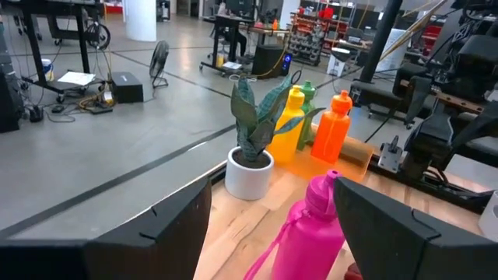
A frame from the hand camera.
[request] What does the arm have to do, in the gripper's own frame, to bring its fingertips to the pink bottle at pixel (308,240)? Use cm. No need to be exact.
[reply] Right 5 cm / down 14 cm / forward 13 cm.
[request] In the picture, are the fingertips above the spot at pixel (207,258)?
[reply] Yes.
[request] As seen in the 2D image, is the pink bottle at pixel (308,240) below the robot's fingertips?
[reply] Yes.
